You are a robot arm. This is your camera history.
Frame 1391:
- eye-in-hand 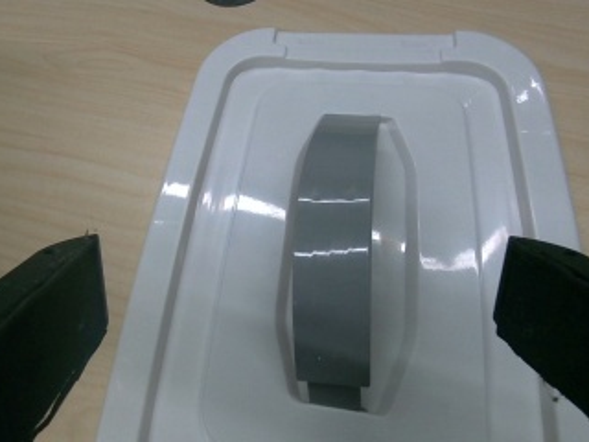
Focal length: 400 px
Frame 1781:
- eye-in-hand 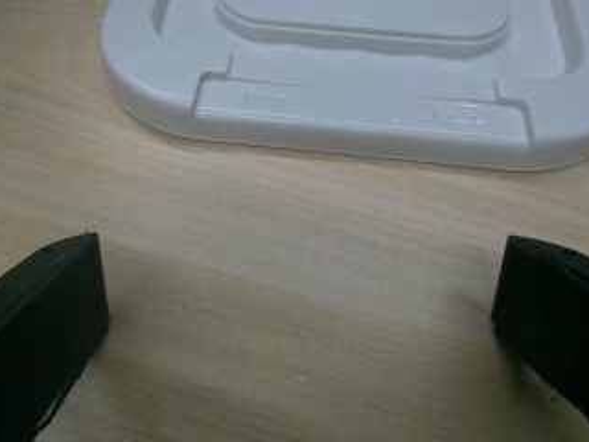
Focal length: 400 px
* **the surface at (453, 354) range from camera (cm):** 10
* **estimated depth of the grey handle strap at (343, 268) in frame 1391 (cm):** 13
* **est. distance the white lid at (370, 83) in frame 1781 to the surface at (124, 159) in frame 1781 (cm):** 8
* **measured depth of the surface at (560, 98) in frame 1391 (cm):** 20
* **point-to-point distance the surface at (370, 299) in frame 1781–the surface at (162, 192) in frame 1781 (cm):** 6
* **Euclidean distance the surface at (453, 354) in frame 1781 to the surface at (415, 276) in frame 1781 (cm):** 2
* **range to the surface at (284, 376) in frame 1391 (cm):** 15
